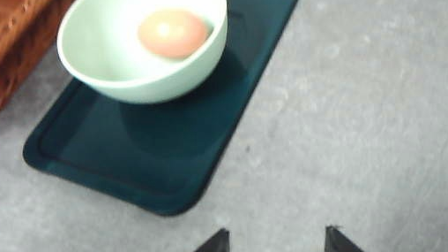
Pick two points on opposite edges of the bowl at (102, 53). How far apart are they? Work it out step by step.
Actual span: about 13.0 cm
Opposite edges: (58, 30), (226, 30)
Apparent span = 226 - 58 = 168 px
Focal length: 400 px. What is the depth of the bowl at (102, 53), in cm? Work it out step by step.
Distance from the camera = focal length * actual span / apparent span = 400 * 13.0 / 168 = 31.0 cm
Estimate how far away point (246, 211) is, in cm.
28.9
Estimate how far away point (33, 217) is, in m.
0.308
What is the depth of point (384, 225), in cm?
27.1
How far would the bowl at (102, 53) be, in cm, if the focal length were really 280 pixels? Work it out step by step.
Distance from the camera = focal length * actual span / apparent span = 280 * 13.0 / 168 = 21.7 cm
